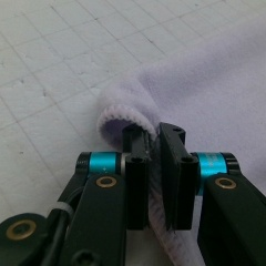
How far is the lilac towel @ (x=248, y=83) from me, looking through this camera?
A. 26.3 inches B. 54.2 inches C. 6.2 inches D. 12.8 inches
C

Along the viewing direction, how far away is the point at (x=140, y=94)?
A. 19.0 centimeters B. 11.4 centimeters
B

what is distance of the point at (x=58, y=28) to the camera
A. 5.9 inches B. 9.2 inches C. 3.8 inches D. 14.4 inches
A

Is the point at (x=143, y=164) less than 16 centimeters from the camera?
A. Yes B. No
A

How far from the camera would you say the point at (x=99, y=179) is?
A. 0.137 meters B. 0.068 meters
B

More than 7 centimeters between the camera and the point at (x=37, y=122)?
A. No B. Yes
B

